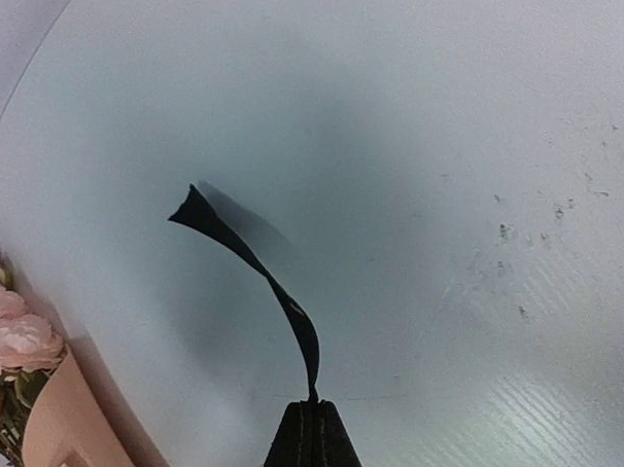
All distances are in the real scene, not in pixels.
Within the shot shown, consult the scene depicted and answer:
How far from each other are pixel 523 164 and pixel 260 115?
12.1cm

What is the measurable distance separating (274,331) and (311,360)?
2.1cm

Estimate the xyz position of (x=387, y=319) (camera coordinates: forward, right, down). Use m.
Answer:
(0.140, 0.031, 0.035)

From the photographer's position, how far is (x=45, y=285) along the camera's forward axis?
0.709 ft

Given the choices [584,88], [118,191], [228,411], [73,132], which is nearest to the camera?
[584,88]

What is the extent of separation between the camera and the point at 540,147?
0.403 feet

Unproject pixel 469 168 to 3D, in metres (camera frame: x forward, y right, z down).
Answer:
(0.132, 0.063, -0.027)

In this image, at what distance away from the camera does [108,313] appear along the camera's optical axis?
190mm

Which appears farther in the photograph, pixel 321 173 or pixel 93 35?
pixel 93 35

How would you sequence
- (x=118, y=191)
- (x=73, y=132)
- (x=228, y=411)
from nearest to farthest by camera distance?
(x=228, y=411) < (x=118, y=191) < (x=73, y=132)

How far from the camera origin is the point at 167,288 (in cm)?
17.5

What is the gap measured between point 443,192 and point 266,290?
87mm

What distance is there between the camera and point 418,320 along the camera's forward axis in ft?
0.446

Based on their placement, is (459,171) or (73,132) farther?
(73,132)

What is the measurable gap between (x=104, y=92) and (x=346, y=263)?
0.664ft

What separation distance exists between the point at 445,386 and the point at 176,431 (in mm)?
147

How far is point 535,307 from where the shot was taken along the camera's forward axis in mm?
121

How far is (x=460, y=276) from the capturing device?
0.432 feet

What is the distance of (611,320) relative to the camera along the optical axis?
0.357 ft

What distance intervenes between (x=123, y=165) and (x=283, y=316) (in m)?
0.134

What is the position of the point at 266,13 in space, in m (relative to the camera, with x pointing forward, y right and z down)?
(0.167, -0.025, -0.119)

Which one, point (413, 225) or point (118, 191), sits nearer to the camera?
point (413, 225)

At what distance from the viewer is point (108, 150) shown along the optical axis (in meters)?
0.197
